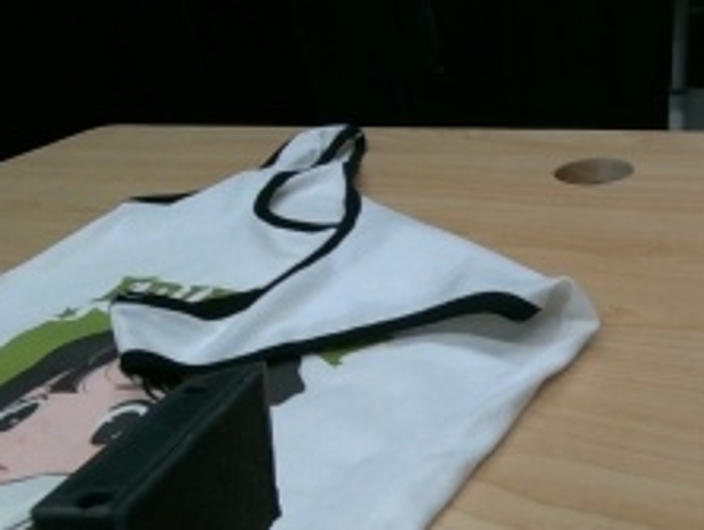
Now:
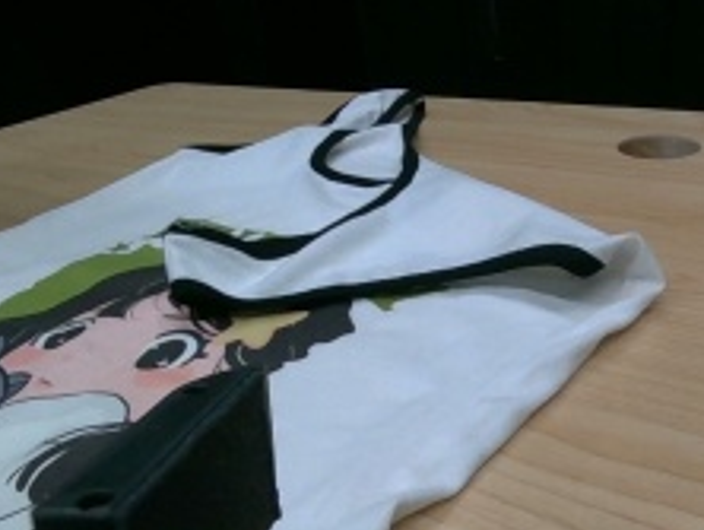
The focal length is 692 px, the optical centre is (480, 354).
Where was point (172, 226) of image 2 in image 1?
[120, 293]
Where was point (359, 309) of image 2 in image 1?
[309, 366]
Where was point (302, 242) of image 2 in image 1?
[250, 298]
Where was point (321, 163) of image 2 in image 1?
[265, 209]
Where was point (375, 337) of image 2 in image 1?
[325, 396]
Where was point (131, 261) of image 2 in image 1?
[79, 329]
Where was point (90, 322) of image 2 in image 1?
[42, 398]
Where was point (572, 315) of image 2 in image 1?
[513, 359]
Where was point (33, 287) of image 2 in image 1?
out of view
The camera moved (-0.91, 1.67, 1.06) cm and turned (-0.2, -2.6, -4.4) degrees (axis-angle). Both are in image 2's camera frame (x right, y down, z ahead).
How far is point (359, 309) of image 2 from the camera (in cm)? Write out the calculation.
Match in image 1: (309, 366)
Lens distortion: small
Corrected for the turn = (309, 366) rotated by (0.2, 2.6, 4.4) degrees = (342, 352)
Parallax in y = 352 - 309 = 43 px
Pixels from centre = 352 - 354 = -2 px
Depth = (focal length * move down - pixels from centre * move ahead) / parallax = (692 * 1.67 - (-2) * 1.06) / 43 = (1155.64 - (-2.12)) / 43 = 1157.76 / 43 = 26.9 cm
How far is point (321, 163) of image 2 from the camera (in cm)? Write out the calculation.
Match in image 1: (265, 209)
Lens distortion: small
Corrected for the turn = (265, 209) rotated by (0.2, 2.6, 4.4) degrees = (310, 194)
Parallax in y = 194 - 163 = 31 px
Pixels from centre = 194 - 354 = -160 px
Depth = (focal length * move down - pixels from centre * move ahead) / parallax = (692 * 1.67 - (-160) * 1.06) / 31 = (1155.64 - (-169.6)) / 31 = 1325.24 / 31 = 42.7 cm
